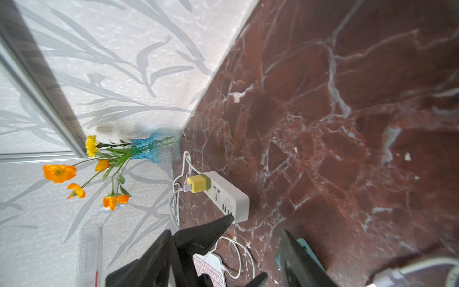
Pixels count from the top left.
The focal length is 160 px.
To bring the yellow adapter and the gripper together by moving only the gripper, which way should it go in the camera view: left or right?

left

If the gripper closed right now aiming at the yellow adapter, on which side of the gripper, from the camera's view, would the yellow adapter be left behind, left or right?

left

